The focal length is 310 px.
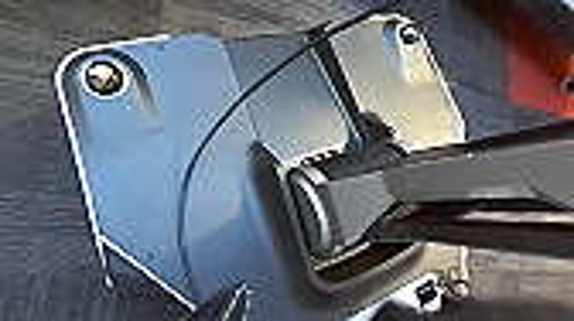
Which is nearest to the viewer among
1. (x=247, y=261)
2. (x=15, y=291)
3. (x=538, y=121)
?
(x=247, y=261)

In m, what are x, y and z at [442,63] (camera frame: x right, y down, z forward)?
(0.560, -0.372, 1.072)

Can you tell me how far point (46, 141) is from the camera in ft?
1.970

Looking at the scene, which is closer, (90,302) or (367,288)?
(367,288)

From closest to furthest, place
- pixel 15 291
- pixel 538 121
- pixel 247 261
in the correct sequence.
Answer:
pixel 247 261 < pixel 15 291 < pixel 538 121

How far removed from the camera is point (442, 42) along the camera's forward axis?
1085 mm

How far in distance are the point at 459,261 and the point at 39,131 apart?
0.805 m

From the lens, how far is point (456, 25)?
44.24 inches

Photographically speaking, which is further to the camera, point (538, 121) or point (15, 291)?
point (538, 121)

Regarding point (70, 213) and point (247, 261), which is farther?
point (70, 213)

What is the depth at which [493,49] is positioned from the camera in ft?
3.889

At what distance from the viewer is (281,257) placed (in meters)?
0.388

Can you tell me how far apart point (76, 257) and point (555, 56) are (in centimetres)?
187.1

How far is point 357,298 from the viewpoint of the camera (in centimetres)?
41.7

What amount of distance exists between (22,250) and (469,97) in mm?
1346

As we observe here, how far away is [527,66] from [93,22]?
1537 mm

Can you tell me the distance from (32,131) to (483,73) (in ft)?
4.563

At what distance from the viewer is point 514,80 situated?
1.209 meters

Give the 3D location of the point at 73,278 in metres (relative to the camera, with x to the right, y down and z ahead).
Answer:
(-0.408, 0.213, 0.592)

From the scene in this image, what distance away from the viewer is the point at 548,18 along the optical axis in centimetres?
104.4

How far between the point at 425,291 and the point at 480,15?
1.189 meters

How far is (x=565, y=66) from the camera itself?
134.3 centimetres

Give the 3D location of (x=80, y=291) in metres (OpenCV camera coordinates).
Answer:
(-0.396, 0.240, 0.594)
